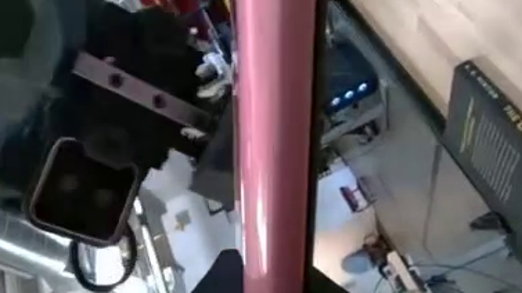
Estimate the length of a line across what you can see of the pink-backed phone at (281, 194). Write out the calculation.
Real size ≈ 1.2 cm
Opposite edges: (237, 194), (308, 194)
Size in the image = 308 - 237 = 71 px
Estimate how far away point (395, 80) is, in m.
0.65
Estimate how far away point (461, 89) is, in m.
0.48
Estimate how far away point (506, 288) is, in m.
2.82
